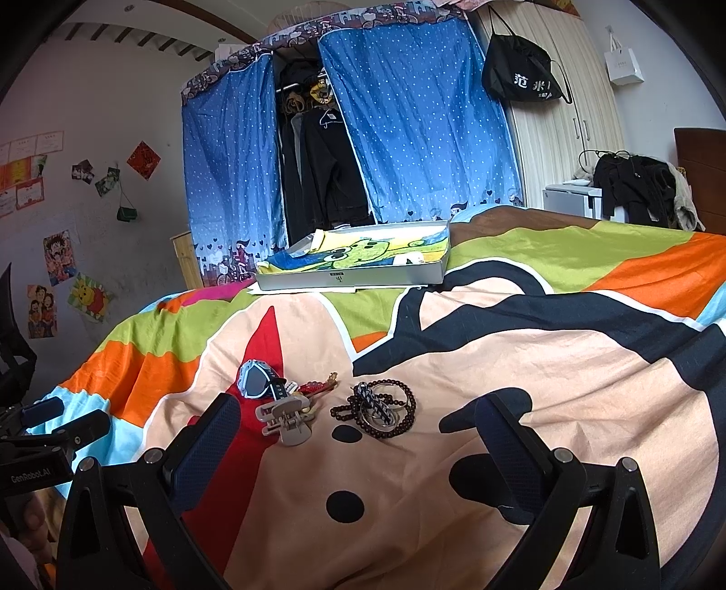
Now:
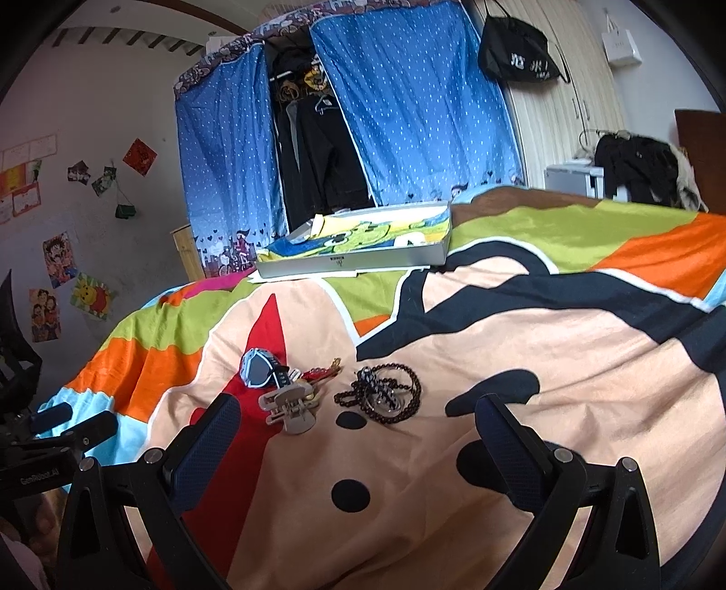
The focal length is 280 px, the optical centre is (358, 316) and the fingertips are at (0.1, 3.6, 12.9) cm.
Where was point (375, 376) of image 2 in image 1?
[370, 391]
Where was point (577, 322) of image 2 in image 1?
[571, 342]
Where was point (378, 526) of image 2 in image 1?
[372, 537]
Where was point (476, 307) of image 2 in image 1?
[472, 327]
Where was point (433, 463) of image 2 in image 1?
[427, 477]
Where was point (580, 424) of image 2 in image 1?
[571, 441]
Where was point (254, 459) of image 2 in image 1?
[250, 468]
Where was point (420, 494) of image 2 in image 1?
[414, 507]
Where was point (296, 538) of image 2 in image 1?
[291, 547]
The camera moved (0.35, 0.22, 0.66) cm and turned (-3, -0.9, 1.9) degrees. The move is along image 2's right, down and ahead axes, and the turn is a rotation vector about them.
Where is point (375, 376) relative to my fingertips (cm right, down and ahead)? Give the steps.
In image 1: (370, 391)
Lens distortion: small
Without the rotation = (370, 391) rotated by (3, 0.9, -1.9) degrees = (376, 375)
Disparity in x = 376 - 375 = 1 px, too small to triangulate
Estimated depth: about 30.0 cm
Right of the camera: about 1.8 cm
Down from the camera: about 6.6 cm
Offset = (right, down, depth) - fingertips = (1.8, 6.6, 30.0) - (0.1, 3.6, 12.9) = (1.7, 3.0, 17.1) cm
Between the fingers? no
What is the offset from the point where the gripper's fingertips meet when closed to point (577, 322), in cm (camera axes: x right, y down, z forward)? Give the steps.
In image 1: (571, 342)
Lens distortion: too large to triangulate
Estimated depth: about 24.1 cm
Right of the camera: about 24.5 cm
Down from the camera: about 0.7 cm
Offset = (right, down, depth) - fingertips = (24.5, 0.7, 24.1) - (0.1, 3.6, 12.9) = (24.4, -2.9, 11.2) cm
Between the fingers? no
